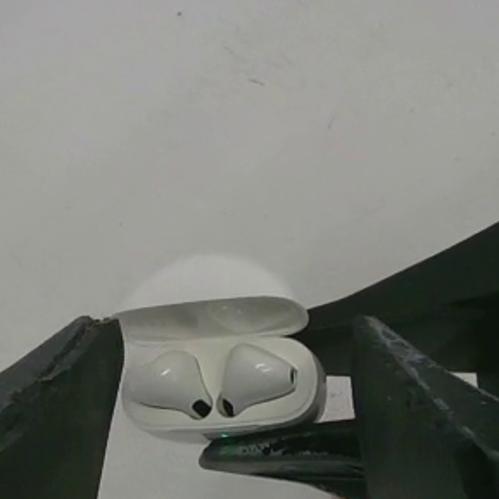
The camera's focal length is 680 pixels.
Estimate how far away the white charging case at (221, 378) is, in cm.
16.0
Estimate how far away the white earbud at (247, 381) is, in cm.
14.9
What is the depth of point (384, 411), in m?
0.110
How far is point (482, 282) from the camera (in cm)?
14.3
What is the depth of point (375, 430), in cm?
11.8
